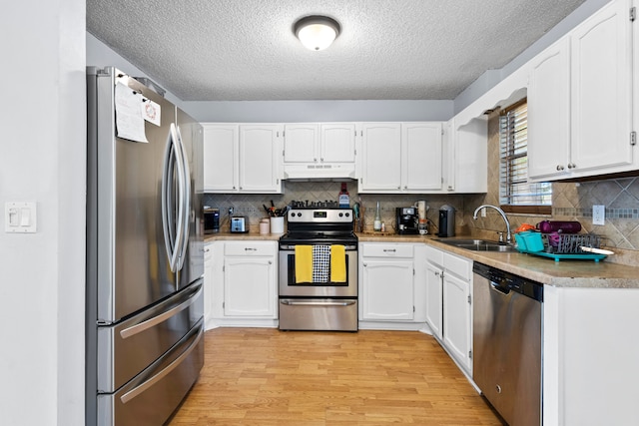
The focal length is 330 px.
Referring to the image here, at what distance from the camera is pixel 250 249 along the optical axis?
3.28m

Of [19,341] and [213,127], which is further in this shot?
[213,127]

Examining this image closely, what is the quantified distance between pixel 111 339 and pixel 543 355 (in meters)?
1.83

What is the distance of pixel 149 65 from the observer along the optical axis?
2.97 metres

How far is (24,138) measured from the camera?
4.03 feet

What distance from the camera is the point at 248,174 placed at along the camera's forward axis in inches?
143

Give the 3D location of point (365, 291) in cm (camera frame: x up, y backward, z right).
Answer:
(-78, -323, 46)

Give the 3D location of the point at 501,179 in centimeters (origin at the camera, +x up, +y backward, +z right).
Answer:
(31, -302, 169)

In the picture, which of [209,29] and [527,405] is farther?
[209,29]

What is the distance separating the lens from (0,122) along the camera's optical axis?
4.05 ft

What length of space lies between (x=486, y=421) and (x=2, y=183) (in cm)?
259

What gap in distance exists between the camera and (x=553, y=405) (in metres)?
1.35

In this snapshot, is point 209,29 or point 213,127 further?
point 213,127

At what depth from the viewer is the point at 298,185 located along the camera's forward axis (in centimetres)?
392

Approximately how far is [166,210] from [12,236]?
0.60m

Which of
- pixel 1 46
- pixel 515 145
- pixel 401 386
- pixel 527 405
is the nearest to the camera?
pixel 1 46

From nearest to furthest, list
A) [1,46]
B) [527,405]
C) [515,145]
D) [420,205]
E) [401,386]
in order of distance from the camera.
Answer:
[1,46] → [527,405] → [401,386] → [515,145] → [420,205]

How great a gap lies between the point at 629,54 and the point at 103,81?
86.2 inches

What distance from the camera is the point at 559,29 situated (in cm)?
227

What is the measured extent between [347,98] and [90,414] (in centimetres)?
355

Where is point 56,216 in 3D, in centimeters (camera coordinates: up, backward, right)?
(-1, -122, -99)

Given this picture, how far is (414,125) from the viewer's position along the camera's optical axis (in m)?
3.52

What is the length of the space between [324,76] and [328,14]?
1.00m
